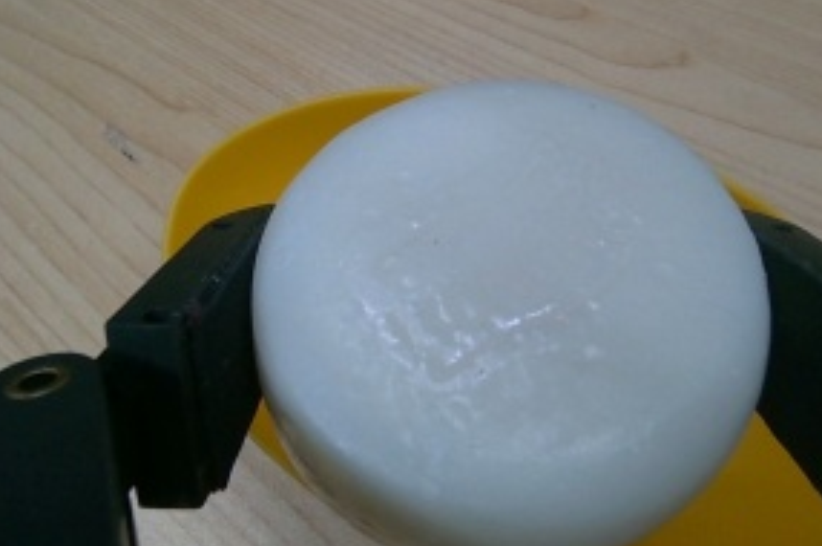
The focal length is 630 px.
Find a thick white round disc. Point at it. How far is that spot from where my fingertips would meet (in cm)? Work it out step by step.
Where the fingertips would meet: at (491, 260), depth ≈ 11.2 cm
Thick white round disc: at (513, 294), depth ≈ 7.1 cm
Ahead = object depth - fingertip depth = 7.1 - 11.2 = -4.1 cm
Right of the fingertips ≈ -0.1 cm
Down from the fingertips ≈ 0.1 cm
Straight-line distance = √(ahead² + right² + down²) = √((-4.1)² + (-0.1)² + 0.1²) = 4.1 cm
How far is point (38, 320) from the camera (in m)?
0.168
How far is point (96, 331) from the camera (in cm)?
16.5
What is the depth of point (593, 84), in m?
0.182
